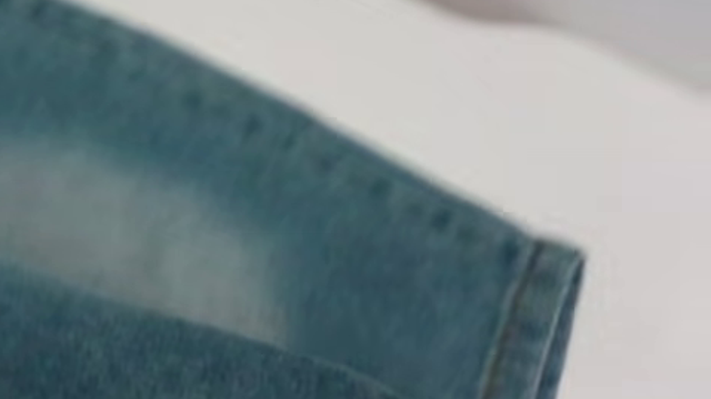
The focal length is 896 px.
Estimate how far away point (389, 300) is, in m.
0.332
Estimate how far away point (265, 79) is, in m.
0.402
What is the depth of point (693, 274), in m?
0.347
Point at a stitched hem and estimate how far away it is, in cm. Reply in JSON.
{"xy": [530, 331], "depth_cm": 32.6}
